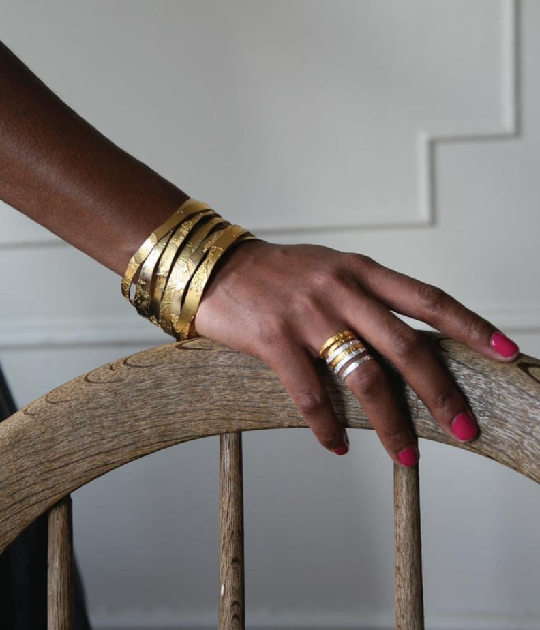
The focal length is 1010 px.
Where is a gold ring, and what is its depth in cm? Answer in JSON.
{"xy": [344, 353], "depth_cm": 45.3}
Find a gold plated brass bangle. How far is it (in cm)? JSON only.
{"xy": [179, 266], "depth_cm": 49.4}
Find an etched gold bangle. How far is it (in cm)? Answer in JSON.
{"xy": [187, 270], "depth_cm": 49.5}
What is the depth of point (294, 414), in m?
0.454
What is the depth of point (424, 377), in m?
0.430
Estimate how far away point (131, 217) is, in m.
0.497
